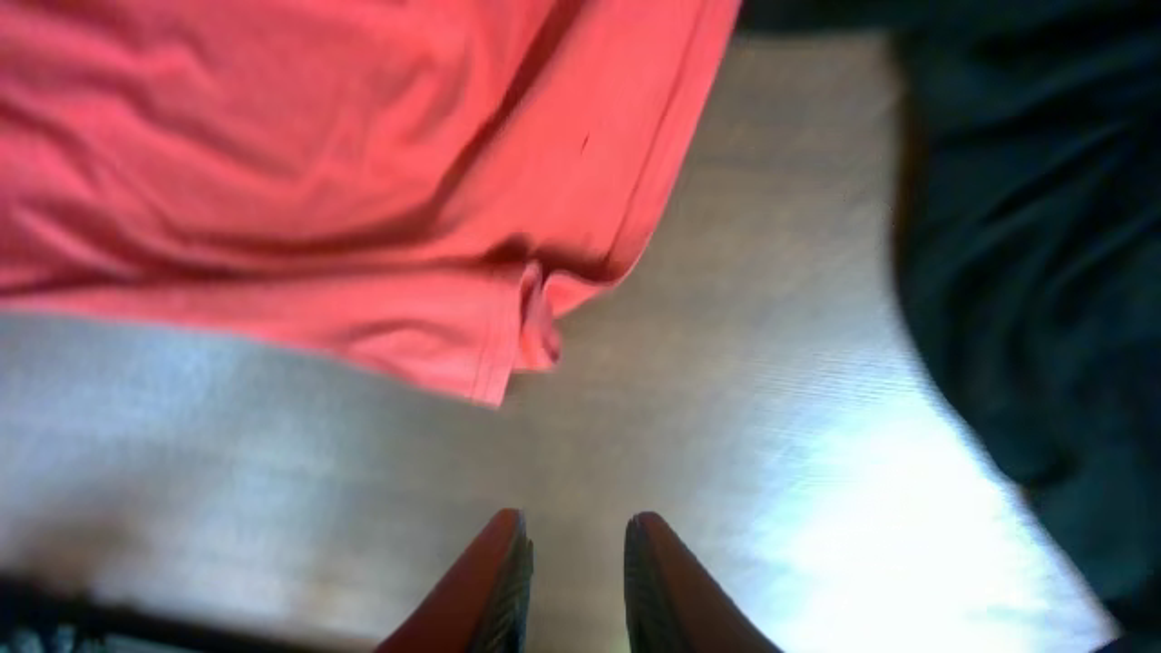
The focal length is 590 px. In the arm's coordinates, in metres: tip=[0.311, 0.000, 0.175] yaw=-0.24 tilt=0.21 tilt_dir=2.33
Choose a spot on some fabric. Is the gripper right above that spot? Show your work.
Fabric: at (352, 180)
Where the gripper would land: (650, 276)
Error right in the picture: about -0.144 m
Error up in the picture: about 0.042 m
Picture right, in the arm's axes = (cos(yaw), sin(yaw)) = (cos(-0.24), sin(-0.24)) = (0.971, -0.238)
Picture up, in the arm's axes = (-sin(yaw), cos(yaw)) = (0.238, 0.971)
Move = error right * picture right + error up * picture up = -0.144 * (0.971, -0.238) + 0.042 * (0.238, 0.971) = (-0.130, 0.075) m
Goal = tip + move = (0.311, 0.000) + (-0.130, 0.075) = (0.181, 0.075) m
Length of the move = sqrt((-0.130)^2 + 0.075^2) = 0.150 m
Lined up (within 0.02 m)? 0.150 >= 0.02, so no
